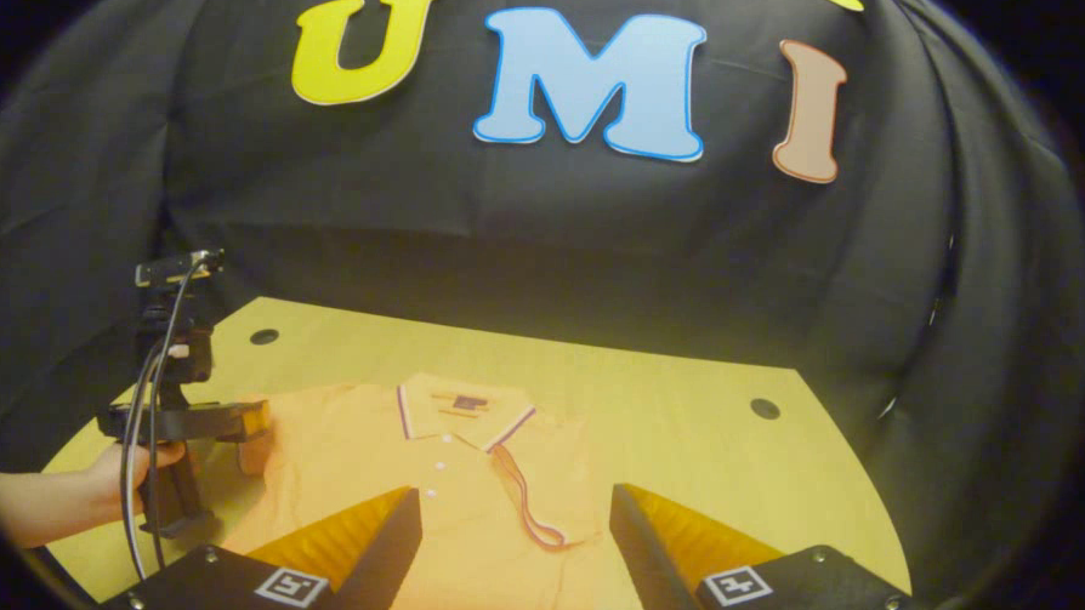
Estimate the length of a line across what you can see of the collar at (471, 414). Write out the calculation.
Physical size ~ 15.4 cm
Edges: (398, 403), (523, 423)
Apparent size = sqrt((523 - 398)**2 + (423 - 403)**2) = 127 px
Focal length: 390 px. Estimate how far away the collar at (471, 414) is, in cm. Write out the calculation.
Depth = focal length * physical size / apparent size = 390 * 15.4 / 127 = 47.3 cm
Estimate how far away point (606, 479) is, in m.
0.376
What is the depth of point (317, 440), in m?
0.375
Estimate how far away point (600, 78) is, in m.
0.470
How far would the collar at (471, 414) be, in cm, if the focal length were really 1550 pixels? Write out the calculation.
Depth = focal length * physical size / apparent size = 1550 * 15.4 / 127 = 188.0 cm
